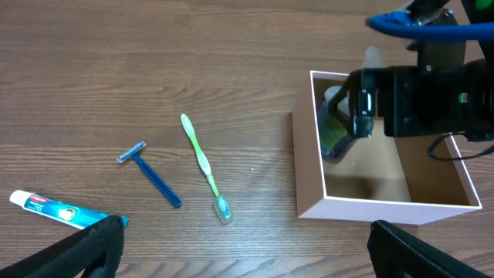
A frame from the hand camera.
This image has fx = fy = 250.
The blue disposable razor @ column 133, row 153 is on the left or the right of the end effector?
Left!
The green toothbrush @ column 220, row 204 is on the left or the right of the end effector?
Left!
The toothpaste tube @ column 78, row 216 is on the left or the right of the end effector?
Left!
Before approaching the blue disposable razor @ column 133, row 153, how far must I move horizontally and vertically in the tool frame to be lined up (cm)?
The gripper should go 16.8 centimetres left and 10.7 centimetres down.
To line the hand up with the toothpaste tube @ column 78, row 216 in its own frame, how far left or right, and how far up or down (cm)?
To center the toothpaste tube @ column 78, row 216 on the tool axis, the gripper moves 21.2 centimetres left and 15.0 centimetres down.
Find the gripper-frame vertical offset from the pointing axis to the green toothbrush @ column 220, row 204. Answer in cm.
For the arm to point straight at the green toothbrush @ column 220, row 204, its up/down shift in the gripper frame is 15.5 centimetres down.
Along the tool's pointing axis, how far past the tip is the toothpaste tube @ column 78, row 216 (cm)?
The toothpaste tube @ column 78, row 216 is 16.5 centimetres ahead.
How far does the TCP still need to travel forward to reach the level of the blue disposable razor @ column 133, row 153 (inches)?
9.8 inches ahead.
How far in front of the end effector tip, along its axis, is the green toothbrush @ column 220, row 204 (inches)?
Around 7.7 inches forward.
